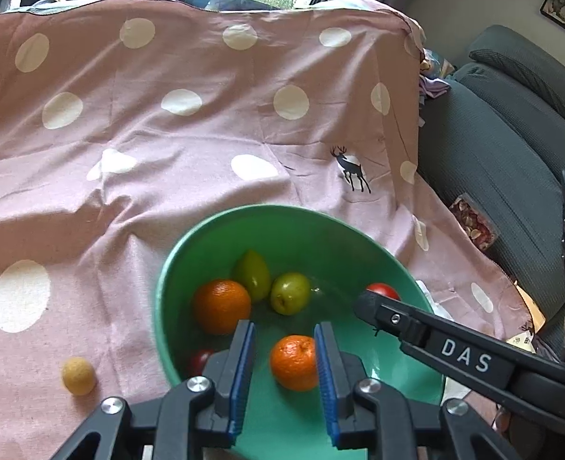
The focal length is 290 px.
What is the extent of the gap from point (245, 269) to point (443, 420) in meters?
0.20

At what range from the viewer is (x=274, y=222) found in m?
0.24

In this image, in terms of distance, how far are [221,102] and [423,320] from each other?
479 millimetres

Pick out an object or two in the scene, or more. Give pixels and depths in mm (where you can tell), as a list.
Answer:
- green bowl [214,251]: 216 mm
- red tomato [199,360]
- grey sofa [525,147]: 556 mm

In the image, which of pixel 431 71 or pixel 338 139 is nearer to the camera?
pixel 338 139

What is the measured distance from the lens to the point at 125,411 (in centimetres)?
6.1

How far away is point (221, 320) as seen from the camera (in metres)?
0.20

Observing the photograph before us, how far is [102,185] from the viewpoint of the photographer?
239 millimetres

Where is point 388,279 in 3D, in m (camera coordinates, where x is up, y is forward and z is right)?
(-0.043, 0.246, 0.095)

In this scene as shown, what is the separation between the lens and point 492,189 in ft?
1.78

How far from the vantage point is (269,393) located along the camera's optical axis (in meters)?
0.20

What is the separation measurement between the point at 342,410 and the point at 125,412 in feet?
0.20

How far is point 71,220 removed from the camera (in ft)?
0.69

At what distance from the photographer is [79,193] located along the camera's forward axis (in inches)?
9.10

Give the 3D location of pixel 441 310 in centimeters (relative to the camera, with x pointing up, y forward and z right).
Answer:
(-11.1, 36.0, 22.9)

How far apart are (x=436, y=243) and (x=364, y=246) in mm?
353

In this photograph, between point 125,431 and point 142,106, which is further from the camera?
point 142,106

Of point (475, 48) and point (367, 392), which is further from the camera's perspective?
point (475, 48)
